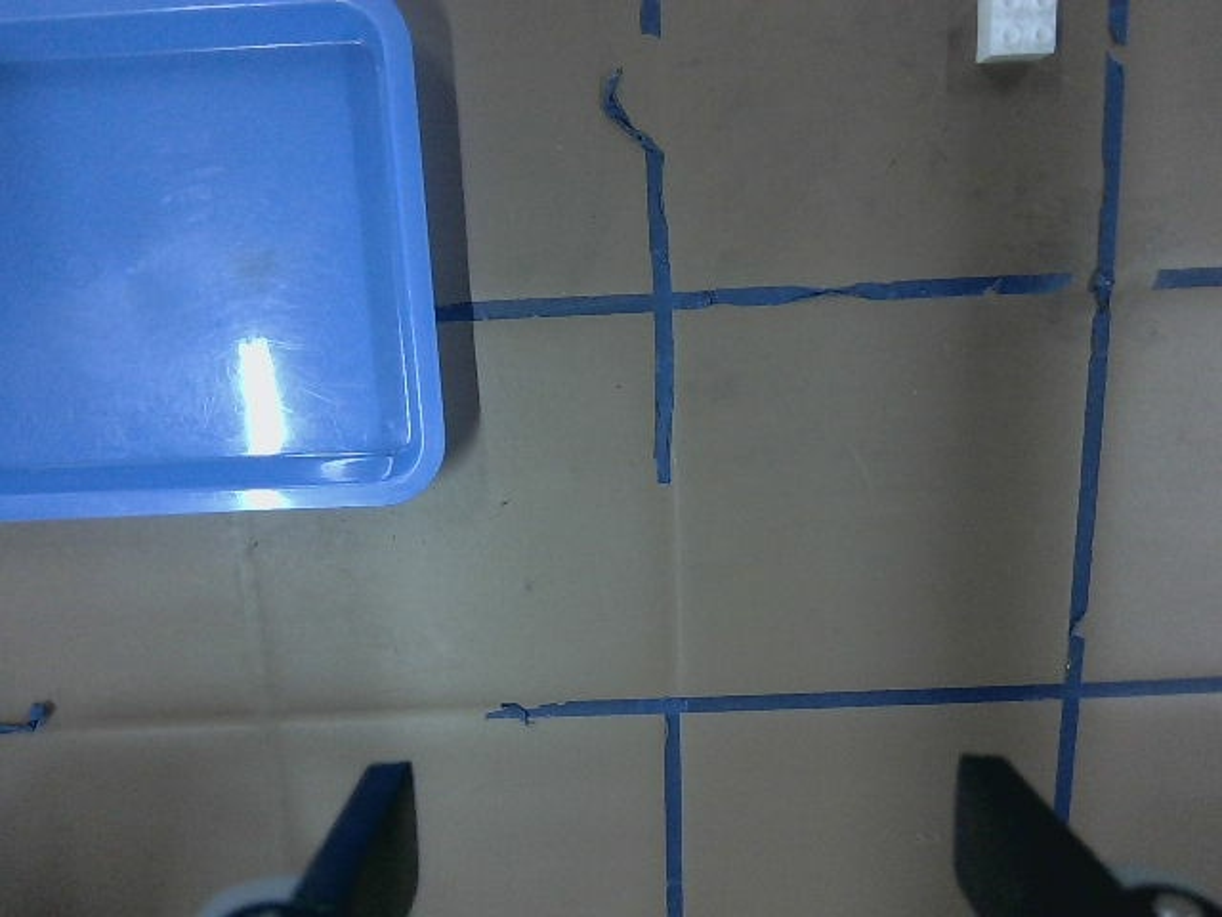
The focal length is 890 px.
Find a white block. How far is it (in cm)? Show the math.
Pixel: (1016, 29)
Edge pixels: (978, 31), (1054, 31)
Apparent size = 1054 - 978 = 76 px
Physical size ≈ 3.5 cm
Distance from the camera = focal length · physical size / apparent size = 890 · 3.5 / 76 = 41.0 cm
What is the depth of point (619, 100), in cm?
45.9
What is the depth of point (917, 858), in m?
0.55
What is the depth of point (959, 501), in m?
0.50
